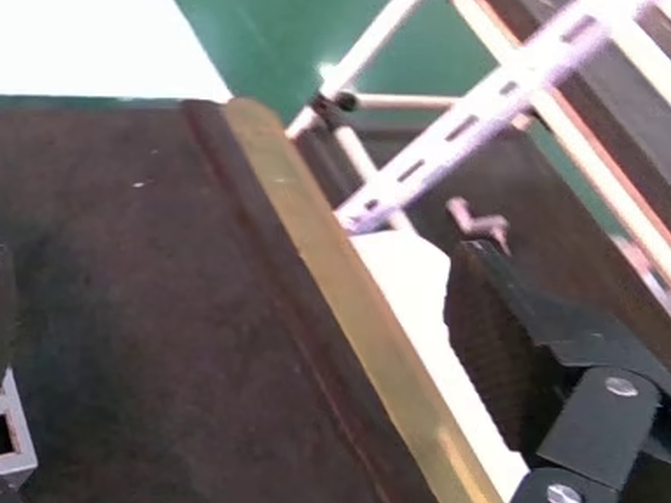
Query: Along the viewing direction, how far away is the spot at pixel x=81, y=116? Answer in a sentence.
Result: Measured from the camera, the spot at pixel x=81, y=116 is 36.1 centimetres away.
Query: In this picture, how far from the camera is the spot at pixel x=593, y=32? Answer in a sentence.
Result: Seen from the camera, the spot at pixel x=593, y=32 lies at a depth of 48.9 centimetres.
Query: Next, the distance between the spot at pixel x=593, y=32 and the spot at pixel x=147, y=269. Answer in a sentence.
Result: In the real scene, the spot at pixel x=593, y=32 and the spot at pixel x=147, y=269 are separated by 31.4 centimetres, point to point.
Query: I'd like the distance from the camera to the spot at pixel x=147, y=269. Answer in a sentence.
Result: Looking through the camera, the spot at pixel x=147, y=269 is about 33.5 centimetres away.
Query: What's the distance from my viewpoint to the spot at pixel x=441, y=482? Answer in a sentence.
Result: In this image, the depth of the spot at pixel x=441, y=482 is roughly 36.6 centimetres.
Query: What's the z-distance of the spot at pixel x=525, y=222 from the camera? Answer in a sentence.
Result: The spot at pixel x=525, y=222 lies at roughly 140.8 centimetres from the camera.
Query: Next, the distance between the spot at pixel x=441, y=482 and the spot at pixel x=81, y=116. Answer in a sentence.
Result: The spot at pixel x=81, y=116 lies at a distance from the spot at pixel x=441, y=482 of about 24.5 centimetres.
Query: Tell me how far into the scene the spot at pixel x=83, y=402 sits, measured from the camera. Answer in a sentence.
Result: As far as I can tell, the spot at pixel x=83, y=402 is 28.0 centimetres from the camera.
